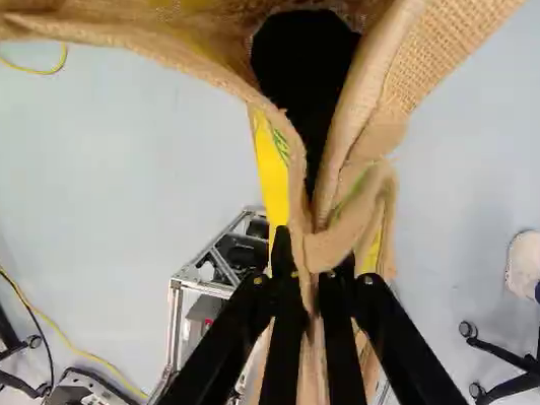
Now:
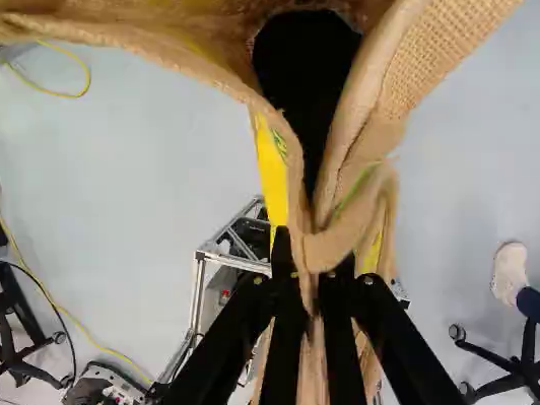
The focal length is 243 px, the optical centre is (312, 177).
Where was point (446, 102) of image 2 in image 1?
[457, 76]
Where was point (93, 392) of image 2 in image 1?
[72, 401]
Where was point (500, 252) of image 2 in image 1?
[515, 242]
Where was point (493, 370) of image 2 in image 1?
[507, 370]
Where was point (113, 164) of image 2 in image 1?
[90, 149]
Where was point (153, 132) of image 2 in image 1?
[135, 112]
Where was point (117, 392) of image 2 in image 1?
[97, 401]
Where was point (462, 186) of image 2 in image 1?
[474, 169]
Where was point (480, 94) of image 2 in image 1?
[494, 69]
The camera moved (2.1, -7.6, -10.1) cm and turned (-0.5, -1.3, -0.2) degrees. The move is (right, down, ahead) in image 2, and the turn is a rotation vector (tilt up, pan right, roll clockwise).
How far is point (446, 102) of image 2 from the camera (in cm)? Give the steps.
Match in image 1: (457, 76)
Lens distortion: small
Corrected for the turn = (457, 76) rotated by (0.5, 1.3, 0.2) degrees = (466, 73)
Parallax in y = 73 - 102 = -29 px
Pixels from centre = 73 - 177 = -104 px
Depth = (focal length × move down - pixels from centre × move ahead) / parallax = (243 × (-7.6) - (-104) × (-10.1)) / (-29) = (-1846.8 - 1050.4) / (-29) = -2897.2 / (-29) = 99.9 cm
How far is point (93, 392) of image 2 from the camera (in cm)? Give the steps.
Match in image 1: (72, 401)
Lens distortion: too large to triangulate
Depth by eye ≈ 132.5 cm
